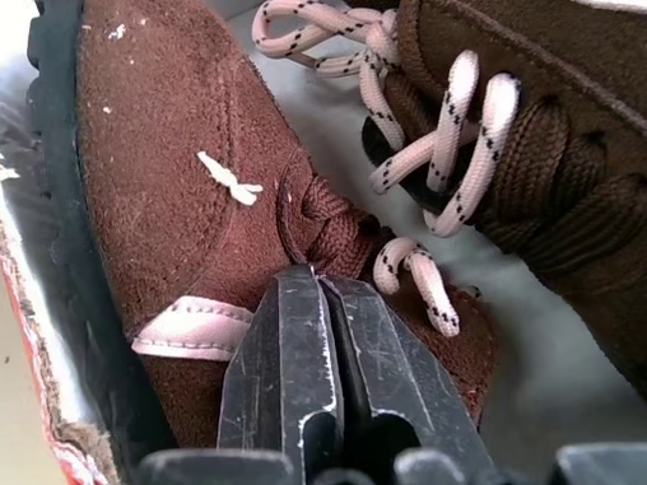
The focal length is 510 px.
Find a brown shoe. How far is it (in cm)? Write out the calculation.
Location: (191, 178)
Edge pixels: (69, 259), (273, 103)
Apparent size = √((273 - 69)² + (259 - 103)²) = 257 px
Actual size ≈ 5.1 cm
Distance = focal length · actual size / apparent size = 510 · 5.1 / 257 = 10.1 cm
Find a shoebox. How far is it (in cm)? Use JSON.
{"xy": [557, 387], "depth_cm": 10.6}
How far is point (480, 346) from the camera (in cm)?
10.6
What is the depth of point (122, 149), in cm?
9.3
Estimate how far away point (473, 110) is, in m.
0.09
